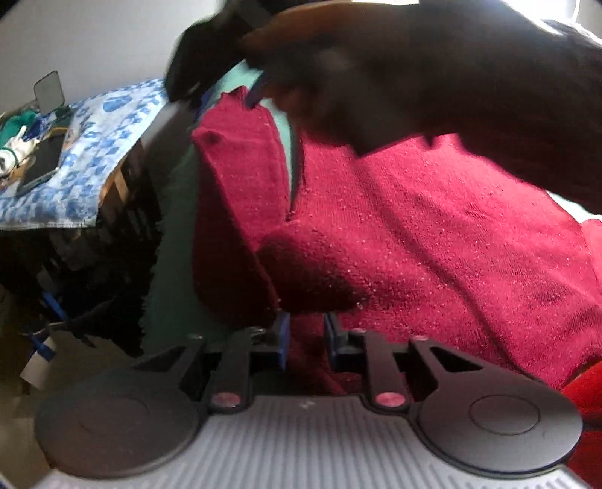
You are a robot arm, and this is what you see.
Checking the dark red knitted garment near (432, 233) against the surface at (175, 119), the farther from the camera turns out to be the surface at (175, 119).
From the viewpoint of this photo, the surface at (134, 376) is 62 millimeters away.
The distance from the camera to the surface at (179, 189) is 279 millimeters.
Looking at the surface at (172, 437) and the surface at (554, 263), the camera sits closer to the surface at (172, 437).
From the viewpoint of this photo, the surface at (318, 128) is 145 millimeters away.
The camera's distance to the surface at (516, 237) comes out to 269 millimeters.
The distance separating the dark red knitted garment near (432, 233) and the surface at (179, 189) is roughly 266 millimeters.
